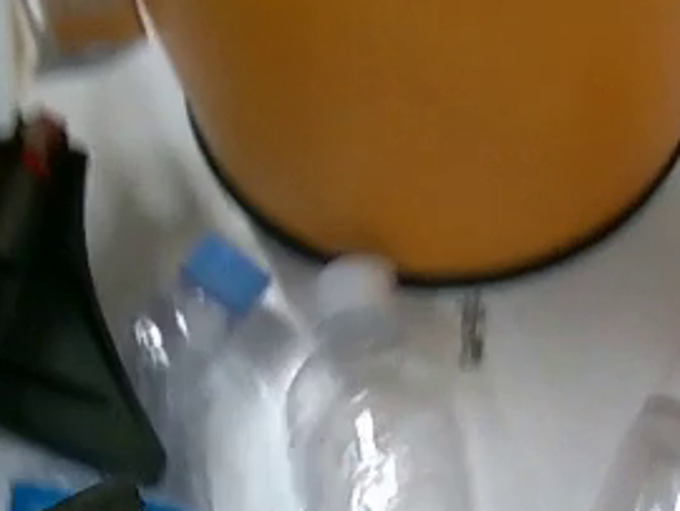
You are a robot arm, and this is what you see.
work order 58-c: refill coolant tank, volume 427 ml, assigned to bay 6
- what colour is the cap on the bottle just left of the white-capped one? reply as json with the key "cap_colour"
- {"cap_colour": "blue"}
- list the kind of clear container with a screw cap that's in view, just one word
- bottles
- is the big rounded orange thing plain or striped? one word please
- plain
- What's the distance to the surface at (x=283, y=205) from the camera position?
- About 40.3 centimetres
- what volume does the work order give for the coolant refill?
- the work order gives a volume of 427 ml.
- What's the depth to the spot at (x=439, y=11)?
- About 26.0 centimetres
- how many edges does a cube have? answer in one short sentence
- a cube has 12 edges.
